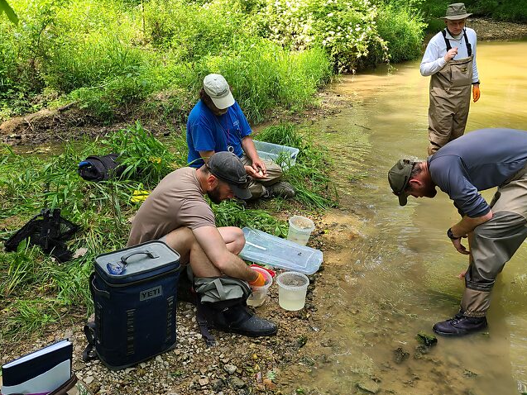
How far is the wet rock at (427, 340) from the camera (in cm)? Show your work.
Edges: (416, 338), (437, 342)
True size ≈ 13.9 cm
Apparent size = sqrt((437 - 416)^2 + (342 - 338)^2) = 21 px
Focal length ≈ 470 px
Distance = focal length * true size / apparent size = 470 * 13.9 / 21 = 311.1 cm
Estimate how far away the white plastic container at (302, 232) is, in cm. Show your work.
Edges: (301, 215), (301, 245)
True size ≈ 24.9 cm
Apparent size = 245 - 215 = 30 px
Distance = focal length * true size / apparent size = 470 * 24.9 / 30 = 390.1 cm
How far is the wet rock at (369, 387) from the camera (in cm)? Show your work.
Edges: (356, 383), (378, 390)
True size ≈ 13.4 cm
Apparent size = sqrt((378 - 356)^2 + (390 - 383)^2) = 23 px
Distance = focal length * true size / apparent size = 470 * 13.4 / 23 = 273.8 cm
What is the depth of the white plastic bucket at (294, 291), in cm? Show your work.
Edges: (292, 271), (292, 311)
True size ≈ 28.0 cm
Apparent size = 311 - 271 = 40 px
Distance = focal length * true size / apparent size = 470 * 28.0 / 40 = 329.0 cm
